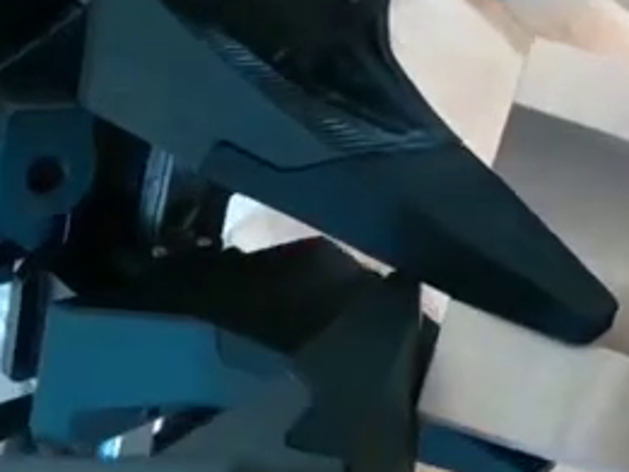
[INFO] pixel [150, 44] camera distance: 0.108 metres
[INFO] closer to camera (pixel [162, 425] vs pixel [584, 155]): Pixel [584, 155]
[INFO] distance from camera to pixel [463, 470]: 0.109 metres
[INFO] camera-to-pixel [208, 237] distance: 0.155 metres
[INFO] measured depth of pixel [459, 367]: 0.098 metres
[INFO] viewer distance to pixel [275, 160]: 0.106 metres
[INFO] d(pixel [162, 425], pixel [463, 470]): 0.053 metres
